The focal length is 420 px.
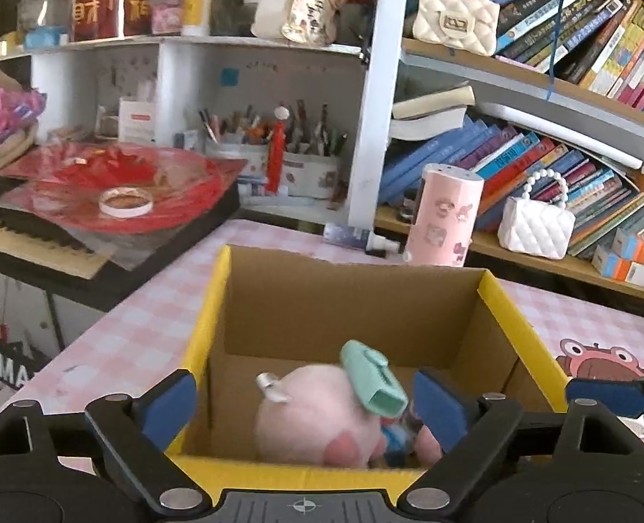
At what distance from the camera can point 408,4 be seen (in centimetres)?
55.6

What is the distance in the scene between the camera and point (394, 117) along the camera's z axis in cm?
65.9

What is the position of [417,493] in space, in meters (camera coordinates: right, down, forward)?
(0.016, 0.038, 0.060)

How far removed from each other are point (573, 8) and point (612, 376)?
0.57 metres

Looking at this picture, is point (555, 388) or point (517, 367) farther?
point (517, 367)

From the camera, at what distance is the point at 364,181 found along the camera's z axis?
0.66 m

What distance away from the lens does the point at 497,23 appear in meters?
0.56

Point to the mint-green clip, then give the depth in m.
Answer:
(373, 378), 0.226 m

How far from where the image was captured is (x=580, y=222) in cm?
66.1

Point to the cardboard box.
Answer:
[214, 312]

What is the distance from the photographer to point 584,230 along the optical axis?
662 mm

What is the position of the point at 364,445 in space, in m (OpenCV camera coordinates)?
(0.024, 0.099, 0.211)

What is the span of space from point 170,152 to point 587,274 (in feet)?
2.59

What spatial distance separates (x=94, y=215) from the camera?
20.55 inches

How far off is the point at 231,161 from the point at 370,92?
0.28 metres

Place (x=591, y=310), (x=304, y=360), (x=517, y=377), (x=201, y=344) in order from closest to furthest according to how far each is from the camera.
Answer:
(x=201, y=344), (x=517, y=377), (x=304, y=360), (x=591, y=310)

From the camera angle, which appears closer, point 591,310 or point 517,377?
point 517,377

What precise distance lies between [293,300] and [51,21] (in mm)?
959

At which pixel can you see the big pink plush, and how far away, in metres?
(317, 419), 0.210 metres

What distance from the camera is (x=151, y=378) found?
0.35m
